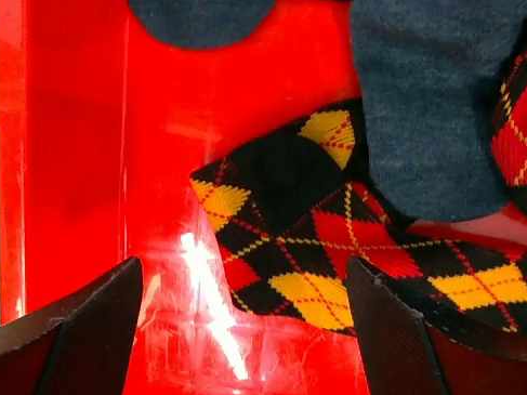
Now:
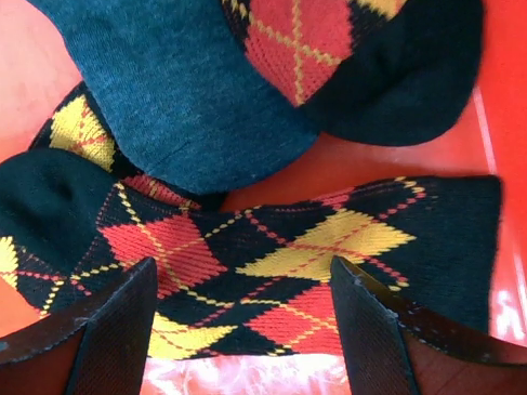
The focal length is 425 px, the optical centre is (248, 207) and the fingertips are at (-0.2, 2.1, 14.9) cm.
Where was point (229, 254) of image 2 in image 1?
[426, 265]
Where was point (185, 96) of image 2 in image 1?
[431, 145]
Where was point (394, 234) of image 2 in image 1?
[526, 292]
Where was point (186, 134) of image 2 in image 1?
[421, 171]
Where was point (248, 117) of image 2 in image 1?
[462, 176]
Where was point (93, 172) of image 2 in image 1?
[333, 168]
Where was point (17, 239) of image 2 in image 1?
[254, 195]
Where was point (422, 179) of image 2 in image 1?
out of view
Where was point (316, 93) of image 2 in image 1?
out of view
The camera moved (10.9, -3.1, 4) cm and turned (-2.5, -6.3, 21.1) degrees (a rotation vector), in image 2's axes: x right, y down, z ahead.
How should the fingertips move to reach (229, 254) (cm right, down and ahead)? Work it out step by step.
Match in image 1: (426, 265)
Lens distortion: small
Without the rotation = (426, 265) rotated by (2.5, 6.3, -21.1) degrees = (489, 169)
Shift in x = 489 - 229 = 260 px
Pixels from centre = 489 - 248 = 241 px
Depth = (focal length · move right - pixels from centre · move ahead) / shift = (425 · 10.9 - 241 · 4) / 260 = (4632.5 - 964) / 260 = 3668.5 / 260 = 14.1 cm
Right of the camera = (x - centre x) · depth / focal length = (229 - 248) · 14.1 / 425 = -0.6 cm
Down from the camera = (y - centre y) · depth / focal length = (254 - 207) · 14.1 / 425 = 1.6 cm
From the fingertips = (right, down, depth) - fingertips = (-0.6, 1.6, 14.1) - (-0.2, 2.1, 14.9) = (-0.4, -0.5, -0.8) cm
Would closing now pinch that exact spot? yes
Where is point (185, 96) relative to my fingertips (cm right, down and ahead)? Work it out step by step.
Match in image 1: (431, 145)
Lens distortion: small
Without the rotation = (431, 145) rotated by (2.5, 6.3, -21.1) degrees = (449, 48)
Shift in x = 449 - 185 = 264 px
Pixels from centre = 449 - 248 = 201 px
Depth = (focal length · move right - pixels from centre · move ahead) / shift = (425 · 10.9 - 201 · 4) / 264 = (4632.5 - 804) / 264 = 3828.5 / 264 = 14.5 cm
Right of the camera = (x - centre x) · depth / focal length = (185 - 248) · 14.5 / 425 = -2.1 cm
Down from the camera = (y - centre y) · depth / focal length = (96 - 207) · 14.5 / 425 = -3.8 cm
From the fingertips = (right, down, depth) - fingertips = (-2.1, -3.8, 14.5) - (-0.2, 2.1, 14.9) = (-1.9, -5.9, -0.4) cm
Would closing now pinch that exact spot? no
